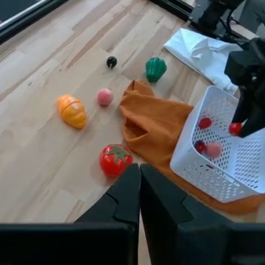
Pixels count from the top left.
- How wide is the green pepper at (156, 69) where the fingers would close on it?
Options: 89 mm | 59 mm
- 59 mm
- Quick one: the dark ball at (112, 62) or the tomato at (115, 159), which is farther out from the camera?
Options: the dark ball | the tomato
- the dark ball
